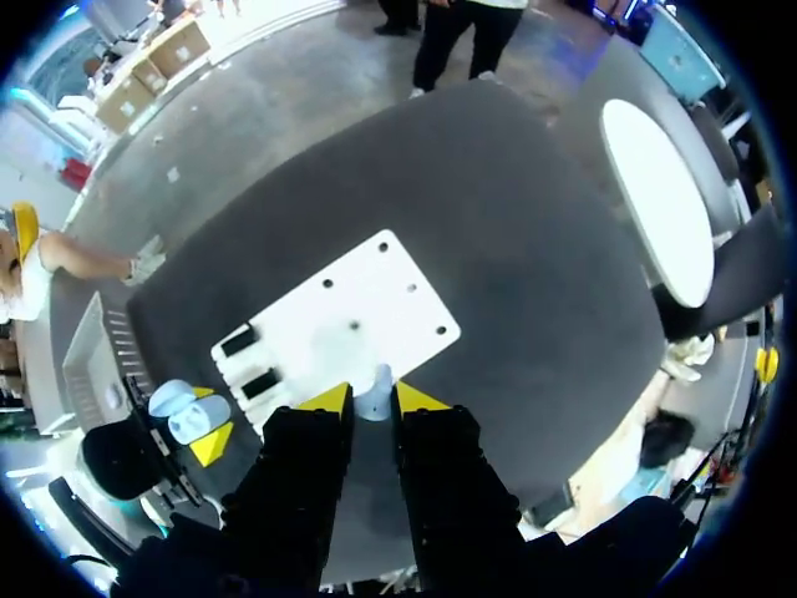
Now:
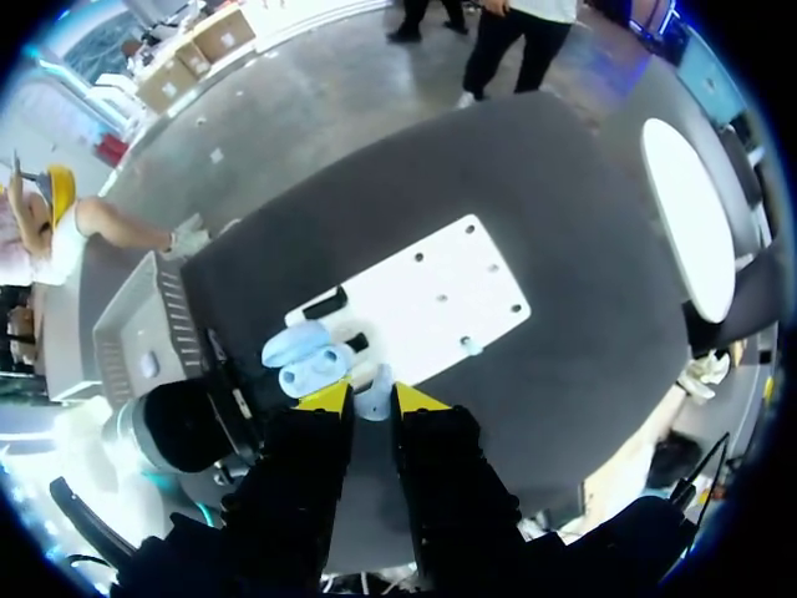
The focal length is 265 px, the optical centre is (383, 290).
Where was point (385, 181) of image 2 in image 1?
[296, 201]
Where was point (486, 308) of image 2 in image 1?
[405, 332]
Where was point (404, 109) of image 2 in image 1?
[354, 111]
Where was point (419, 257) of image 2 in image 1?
[327, 283]
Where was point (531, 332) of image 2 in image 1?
[465, 349]
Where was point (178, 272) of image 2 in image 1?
[125, 308]
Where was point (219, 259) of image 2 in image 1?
[156, 295]
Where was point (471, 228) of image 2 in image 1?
[384, 246]
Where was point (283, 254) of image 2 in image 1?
[205, 288]
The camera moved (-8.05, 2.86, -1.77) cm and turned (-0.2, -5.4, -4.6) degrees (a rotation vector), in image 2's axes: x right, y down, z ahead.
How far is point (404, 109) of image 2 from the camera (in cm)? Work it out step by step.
Match in image 1: (354, 111)
Lens distortion: too large to triangulate
Depth by eye ≈ 119.6 cm
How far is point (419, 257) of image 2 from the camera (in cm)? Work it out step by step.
Match in image 1: (327, 283)
Lens distortion: small
Without the rotation = (327, 283) rotated by (0.2, 5.4, 4.6) degrees = (353, 279)
Parallax in x = 353 - 419 = -66 px
Pixels from centre = 353 - 383 = -30 px
Depth = (focal length · move right - pixels from centre · move ahead) / parallax = (265 · (-8.05) - (-30) · (-1.77)) / (-66) = (-2133.25 - 53.1) / (-66) = -2186.35 / (-66) = 33.1 cm
